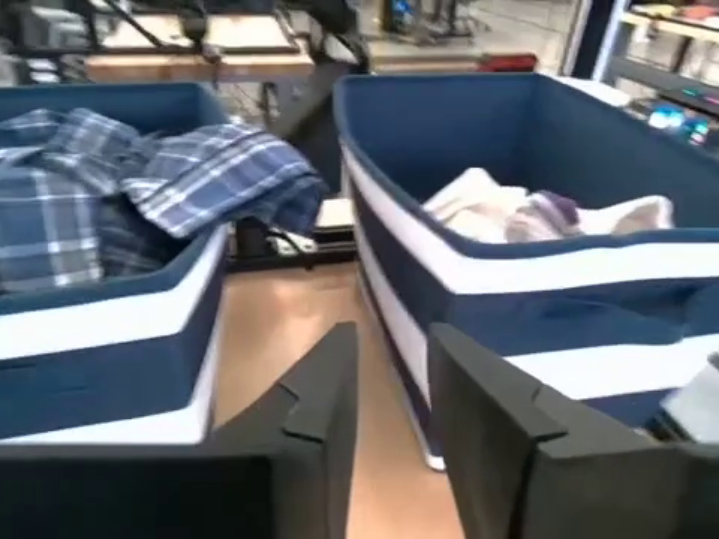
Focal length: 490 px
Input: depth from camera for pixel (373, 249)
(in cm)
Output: about 45.4 centimetres
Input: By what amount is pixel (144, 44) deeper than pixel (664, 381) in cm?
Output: about 140.4 centimetres
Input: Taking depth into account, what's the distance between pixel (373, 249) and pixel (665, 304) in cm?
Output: about 23.3 centimetres
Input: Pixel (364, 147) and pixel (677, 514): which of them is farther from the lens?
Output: pixel (364, 147)
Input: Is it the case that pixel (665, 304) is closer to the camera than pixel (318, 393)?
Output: no
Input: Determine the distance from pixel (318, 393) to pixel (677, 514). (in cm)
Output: about 4.6 centimetres
